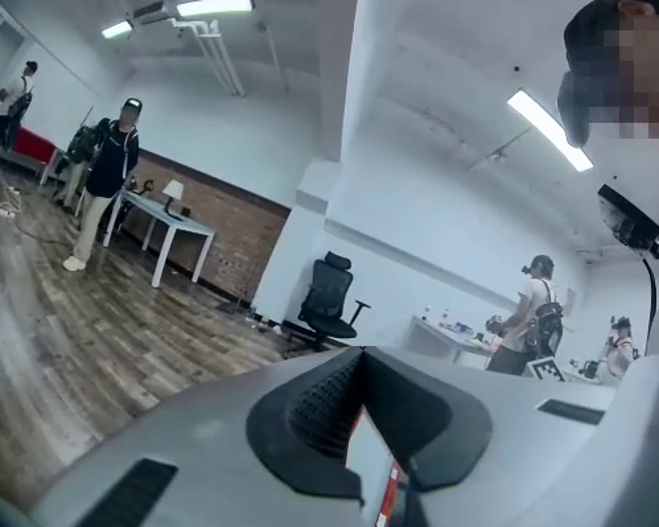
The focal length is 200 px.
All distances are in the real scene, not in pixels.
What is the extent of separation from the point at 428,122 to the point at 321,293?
2568 mm

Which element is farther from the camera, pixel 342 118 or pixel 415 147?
pixel 415 147

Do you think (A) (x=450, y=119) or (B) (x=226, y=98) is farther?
(B) (x=226, y=98)

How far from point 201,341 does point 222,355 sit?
0.222 m

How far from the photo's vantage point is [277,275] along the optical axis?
2.373 meters

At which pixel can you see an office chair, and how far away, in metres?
(326,297), 2.287 metres

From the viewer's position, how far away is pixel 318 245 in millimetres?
2541

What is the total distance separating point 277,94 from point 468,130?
2.802 m

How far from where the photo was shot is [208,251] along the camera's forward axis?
2.580 meters

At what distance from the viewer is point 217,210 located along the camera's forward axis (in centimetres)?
258.4

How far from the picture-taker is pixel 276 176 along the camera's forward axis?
2.460 meters

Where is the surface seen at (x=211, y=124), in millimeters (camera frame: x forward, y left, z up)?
(2472, 1847, 2040)

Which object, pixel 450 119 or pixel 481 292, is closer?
pixel 450 119

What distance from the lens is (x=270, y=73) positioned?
7.274 feet

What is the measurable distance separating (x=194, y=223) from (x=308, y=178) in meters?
1.583

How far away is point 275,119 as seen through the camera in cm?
245.6

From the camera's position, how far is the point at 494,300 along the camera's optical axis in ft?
8.131

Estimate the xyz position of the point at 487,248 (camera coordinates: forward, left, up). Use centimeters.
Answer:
(235.9, -228.6, 18.8)
